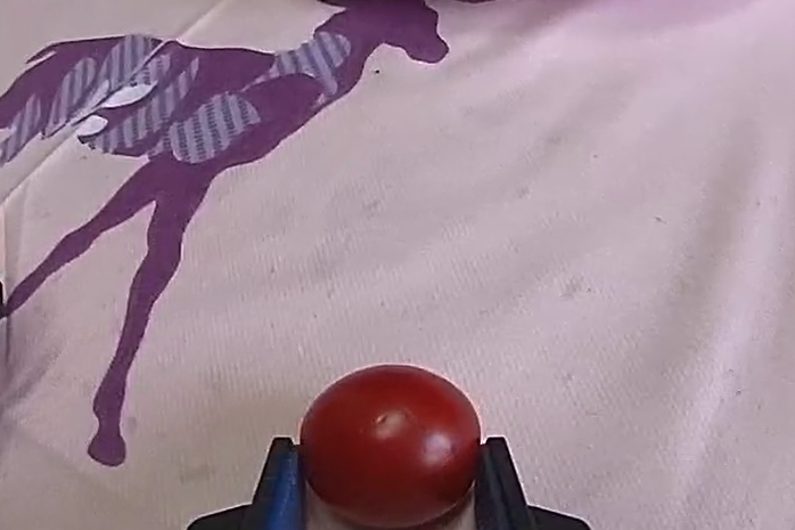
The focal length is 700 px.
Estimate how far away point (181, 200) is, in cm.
18.7
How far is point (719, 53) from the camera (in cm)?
20.5
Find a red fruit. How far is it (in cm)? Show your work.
Location: (391, 447)
Edges: (302, 461), (482, 436)
Apparent size = sqrt((482 - 302)**2 + (461 - 436)**2) = 182 px
True size ~ 3.1 cm
Depth = focal length * true size / apparent size = 700 * 3.1 / 182 = 11.9 cm
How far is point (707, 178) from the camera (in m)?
0.17
